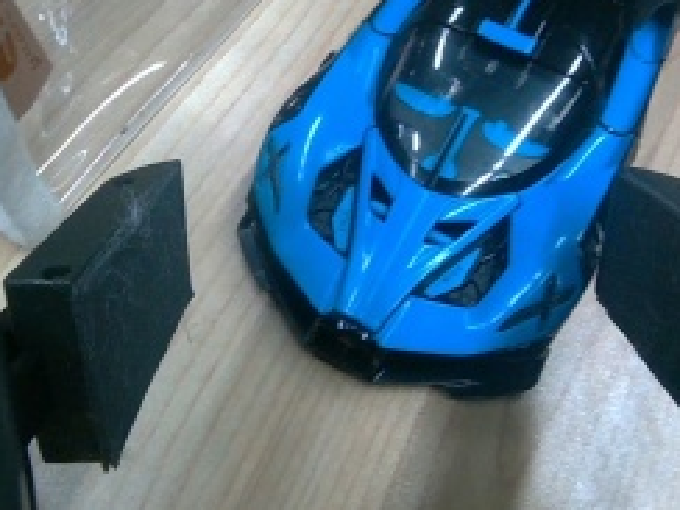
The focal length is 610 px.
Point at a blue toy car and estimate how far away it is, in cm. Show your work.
Location: (450, 149)
Edges: (345, 46), (626, 162)
Size in the image = √((626 − 345)² + (162 − 46)²) = 304 px
Physical size ≈ 6.2 cm
Distance = focal length × physical size / size in the image = 610 × 6.2 / 304 = 12.4 cm
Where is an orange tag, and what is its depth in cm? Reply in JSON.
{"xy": [18, 62], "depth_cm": 11.3}
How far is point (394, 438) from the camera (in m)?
0.11
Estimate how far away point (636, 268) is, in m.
0.09
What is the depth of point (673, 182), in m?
0.08
